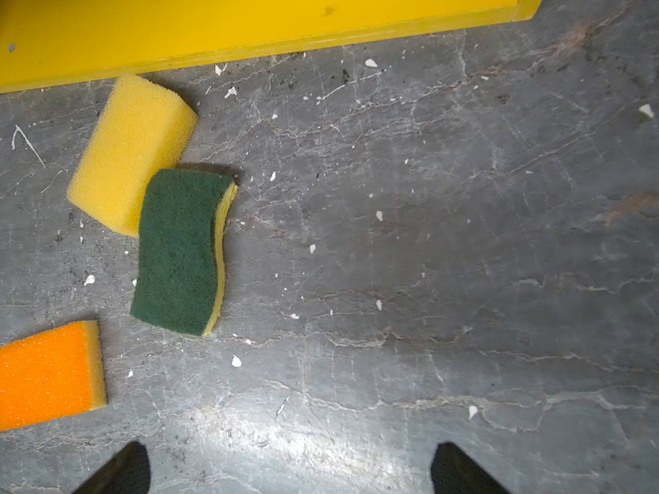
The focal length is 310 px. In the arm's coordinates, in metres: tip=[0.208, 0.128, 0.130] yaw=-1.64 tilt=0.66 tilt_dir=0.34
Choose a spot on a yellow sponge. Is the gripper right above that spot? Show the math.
Yellow sponge: pixel (148, 122)
Spot straight below the gripper: (341, 381)
Offset right in the image ~ -0.145 m
Offset up in the image ~ 0.186 m
Image right, in the arm's axes = (cos(yaw), sin(yaw)) = (cos(-1.64), sin(-1.64)) = (-0.069, -0.998)
Image up, in the arm's axes = (-sin(yaw), cos(yaw)) = (0.998, -0.069)
Move = offset right * image right + offset up * image up = -0.145 * (-0.069, -0.998) + 0.186 * (0.998, -0.069) = (0.196, 0.132) m
Goal = tip + move = (0.208, 0.128) + (0.196, 0.132) = (0.404, 0.260) m
Distance to move = sqrt(0.196**2 + 0.132**2) = 0.236 m
Lined up (within 0.02 m)? 0.236 >= 0.02, so no
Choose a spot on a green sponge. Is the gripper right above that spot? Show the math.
Green sponge: pixel (179, 288)
Spot straight below the gripper: (341, 381)
Offset right in the image ~ -0.112 m
Offset up in the image ~ 0.060 m
Image right, in the arm's axes = (cos(yaw), sin(yaw)) = (cos(-1.64), sin(-1.64)) = (-0.069, -0.998)
Image up, in the arm's axes = (-sin(yaw), cos(yaw)) = (0.998, -0.069)
Move = offset right * image right + offset up * image up = -0.112 * (-0.069, -0.998) + 0.060 * (0.998, -0.069) = (0.068, 0.108) m
Goal = tip + move = (0.208, 0.128) + (0.068, 0.108) = (0.276, 0.236) m
Distance to move = sqrt(0.068**2 + 0.108**2) = 0.128 m
Lined up (within 0.02 m)? 0.128 >= 0.02, so no
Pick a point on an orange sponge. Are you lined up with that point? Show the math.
Orange sponge: pixel (43, 371)
Spot straight below the gripper: (341, 381)
Offset right in the image ~ -0.246 m
Offset up in the image ~ 0.000 m
Image right, in the arm's axes = (cos(yaw), sin(yaw)) = (cos(-1.64), sin(-1.64)) = (-0.069, -0.998)
Image up, in the arm's axes = (-sin(yaw), cos(yaw)) = (0.998, -0.069)
Move = offset right * image right + offset up * image up = -0.246 * (-0.069, -0.998) + 0.000 * (0.998, -0.069) = (0.017, 0.246) m
Goal = tip + move = (0.208, 0.128) + (0.017, 0.246) = (0.225, 0.374) m
Distance to move = sqrt(0.017**2 + 0.246**2) = 0.247 m
Lined up (within 0.02 m)? 0.247 >= 0.02, so no
